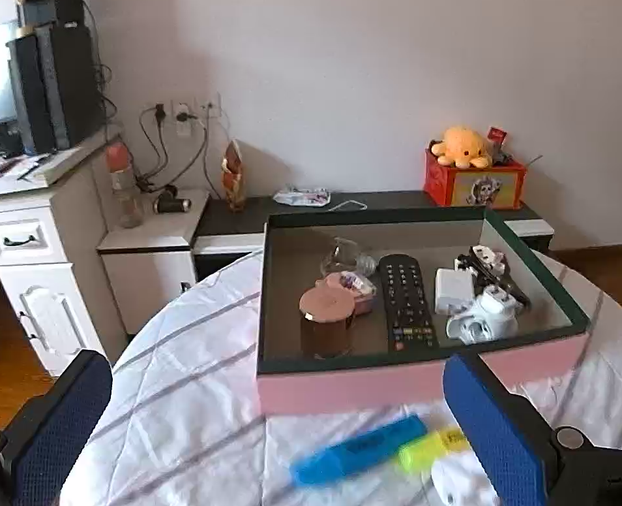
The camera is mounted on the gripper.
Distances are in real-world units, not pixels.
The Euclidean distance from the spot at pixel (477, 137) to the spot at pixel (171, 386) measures 1.22 meters.
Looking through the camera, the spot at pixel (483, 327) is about 0.32 meters away.
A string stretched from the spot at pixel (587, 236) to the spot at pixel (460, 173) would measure 1.00 meters.
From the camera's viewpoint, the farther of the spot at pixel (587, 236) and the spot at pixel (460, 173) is the spot at pixel (587, 236).
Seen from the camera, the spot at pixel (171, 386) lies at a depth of 0.30 meters.
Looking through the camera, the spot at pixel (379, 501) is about 0.22 meters away.
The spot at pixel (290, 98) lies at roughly 1.27 meters from the camera.
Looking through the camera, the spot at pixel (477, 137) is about 1.20 meters away.
